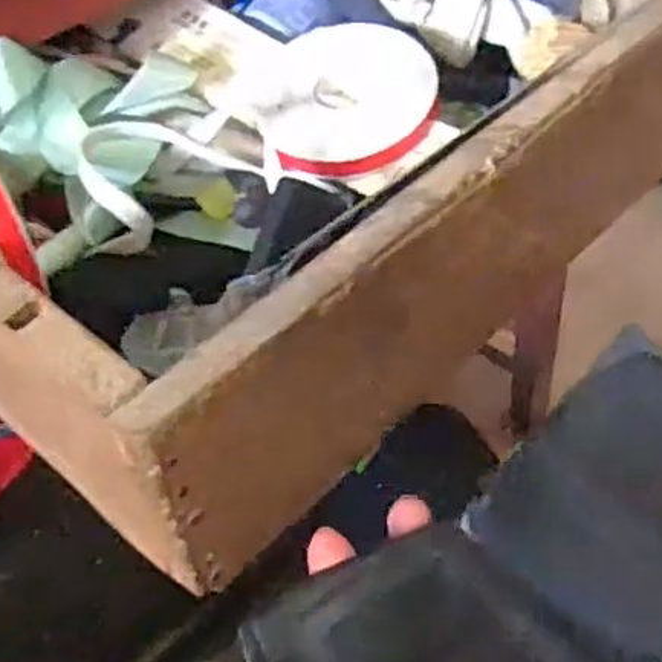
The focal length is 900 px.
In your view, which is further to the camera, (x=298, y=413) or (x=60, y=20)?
(x=60, y=20)

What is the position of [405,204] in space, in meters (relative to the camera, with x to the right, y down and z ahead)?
(0.029, -0.049, 0.345)

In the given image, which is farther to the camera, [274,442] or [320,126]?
[320,126]

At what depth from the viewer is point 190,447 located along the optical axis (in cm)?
30.3

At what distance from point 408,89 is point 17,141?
0.613 feet

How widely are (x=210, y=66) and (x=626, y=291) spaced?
86.1 cm

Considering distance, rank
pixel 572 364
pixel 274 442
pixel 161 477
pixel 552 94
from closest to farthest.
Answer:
pixel 161 477, pixel 274 442, pixel 552 94, pixel 572 364

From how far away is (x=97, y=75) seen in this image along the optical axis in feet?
1.471

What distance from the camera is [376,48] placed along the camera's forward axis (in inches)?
18.04

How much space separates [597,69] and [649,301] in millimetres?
869

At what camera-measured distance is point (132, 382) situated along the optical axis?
29.4cm

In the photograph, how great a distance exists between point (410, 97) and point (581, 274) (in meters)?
0.841

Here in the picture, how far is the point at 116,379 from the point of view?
0.966 ft

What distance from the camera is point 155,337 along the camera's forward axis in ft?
1.301

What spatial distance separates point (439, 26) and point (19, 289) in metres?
0.280

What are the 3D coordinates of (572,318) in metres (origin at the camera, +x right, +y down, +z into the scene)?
(0.327, -0.017, 1.206)

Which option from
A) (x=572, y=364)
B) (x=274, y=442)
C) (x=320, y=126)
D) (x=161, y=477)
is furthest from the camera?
(x=572, y=364)

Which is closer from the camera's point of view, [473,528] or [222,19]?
[473,528]

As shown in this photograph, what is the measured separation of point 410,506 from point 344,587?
4.0cm

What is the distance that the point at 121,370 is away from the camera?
298 mm

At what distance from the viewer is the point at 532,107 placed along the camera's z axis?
380 millimetres

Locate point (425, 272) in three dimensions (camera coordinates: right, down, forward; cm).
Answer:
(3.8, -2.3, 35.4)

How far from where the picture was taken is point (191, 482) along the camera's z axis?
311 mm
